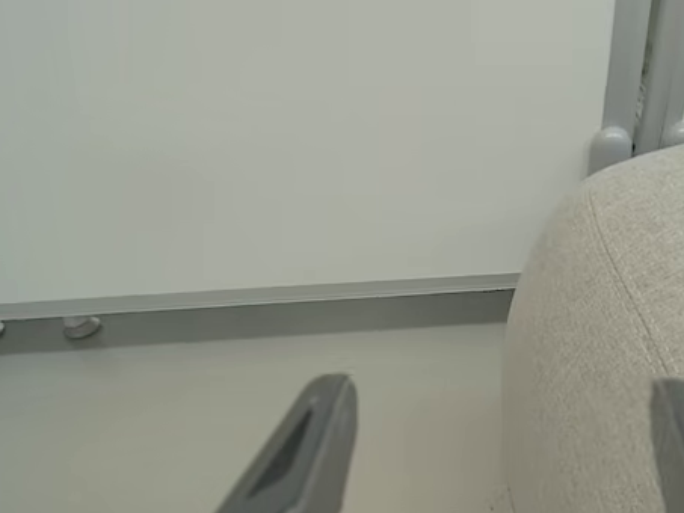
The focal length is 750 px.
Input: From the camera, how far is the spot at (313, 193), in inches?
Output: 27.4 in
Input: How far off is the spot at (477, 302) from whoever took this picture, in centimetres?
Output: 80.8 cm
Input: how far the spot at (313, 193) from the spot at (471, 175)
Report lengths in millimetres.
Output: 145 mm
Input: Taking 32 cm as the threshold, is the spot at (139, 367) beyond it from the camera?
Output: yes
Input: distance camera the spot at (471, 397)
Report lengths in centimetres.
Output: 68.7 cm
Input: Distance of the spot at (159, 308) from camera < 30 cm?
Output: no
